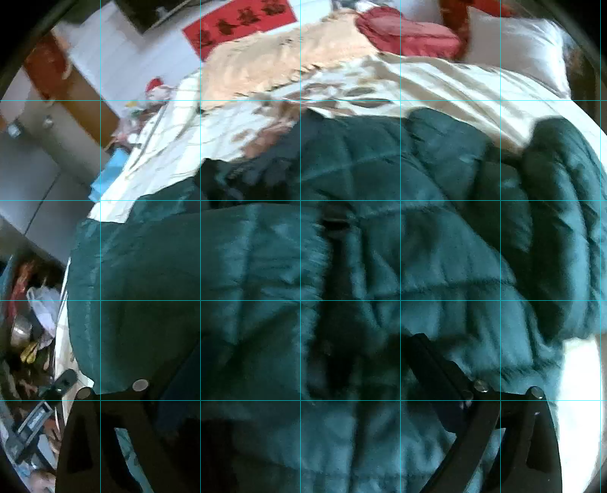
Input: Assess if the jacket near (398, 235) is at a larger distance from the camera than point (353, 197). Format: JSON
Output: {"result": false}
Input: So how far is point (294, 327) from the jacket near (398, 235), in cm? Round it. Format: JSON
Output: {"result_cm": 8}
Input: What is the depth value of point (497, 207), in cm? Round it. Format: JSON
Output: {"result_cm": 10}
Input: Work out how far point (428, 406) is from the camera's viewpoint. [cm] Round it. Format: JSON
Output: {"result_cm": 9}
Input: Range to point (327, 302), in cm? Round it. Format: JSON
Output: {"result_cm": 13}
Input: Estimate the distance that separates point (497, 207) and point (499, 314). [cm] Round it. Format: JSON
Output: {"result_cm": 6}
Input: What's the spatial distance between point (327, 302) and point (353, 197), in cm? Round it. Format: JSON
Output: {"result_cm": 8}
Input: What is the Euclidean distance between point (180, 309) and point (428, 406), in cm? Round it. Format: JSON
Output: {"result_cm": 14}
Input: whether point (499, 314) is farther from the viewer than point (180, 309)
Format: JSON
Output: {"result": false}
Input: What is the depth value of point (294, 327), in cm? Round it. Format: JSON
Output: {"result_cm": 11}
